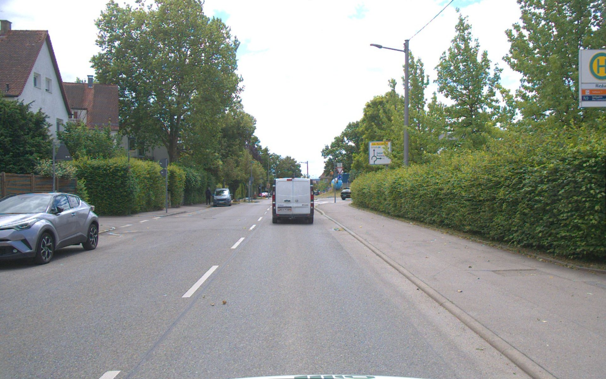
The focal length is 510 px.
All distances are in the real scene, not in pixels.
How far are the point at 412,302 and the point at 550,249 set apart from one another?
521 centimetres

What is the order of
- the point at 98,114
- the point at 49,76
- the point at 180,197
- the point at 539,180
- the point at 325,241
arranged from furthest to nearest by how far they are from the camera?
1. the point at 98,114
2. the point at 180,197
3. the point at 49,76
4. the point at 325,241
5. the point at 539,180

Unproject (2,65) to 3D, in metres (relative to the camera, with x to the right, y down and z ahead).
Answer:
(-19.75, -7.43, 32.97)

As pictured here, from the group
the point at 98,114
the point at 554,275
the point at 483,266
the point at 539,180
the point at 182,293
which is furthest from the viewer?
the point at 98,114

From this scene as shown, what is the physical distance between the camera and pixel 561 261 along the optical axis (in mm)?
9476

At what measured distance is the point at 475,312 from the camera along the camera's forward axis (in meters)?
6.18

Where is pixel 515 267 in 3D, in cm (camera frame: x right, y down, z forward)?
(371, 138, 908)

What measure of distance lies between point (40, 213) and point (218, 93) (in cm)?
4840

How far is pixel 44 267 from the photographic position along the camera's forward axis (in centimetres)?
1027

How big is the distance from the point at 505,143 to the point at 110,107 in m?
46.3

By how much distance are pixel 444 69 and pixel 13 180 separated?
1749 centimetres

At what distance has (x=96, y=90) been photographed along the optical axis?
52.4 meters

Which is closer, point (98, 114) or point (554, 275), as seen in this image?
point (554, 275)

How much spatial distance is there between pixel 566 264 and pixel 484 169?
15.1 feet

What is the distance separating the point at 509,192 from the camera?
11.8 meters

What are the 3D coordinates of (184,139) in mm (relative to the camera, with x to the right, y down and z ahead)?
(-15435, -5572, 63763)

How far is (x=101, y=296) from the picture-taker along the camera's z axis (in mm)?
7398

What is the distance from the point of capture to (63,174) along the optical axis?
21231 mm

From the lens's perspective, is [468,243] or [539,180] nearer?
[539,180]

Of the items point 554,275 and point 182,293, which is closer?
point 182,293

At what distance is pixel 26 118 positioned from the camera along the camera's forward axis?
20927mm

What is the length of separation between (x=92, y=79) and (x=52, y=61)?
17.1 m

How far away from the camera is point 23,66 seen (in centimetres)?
3286
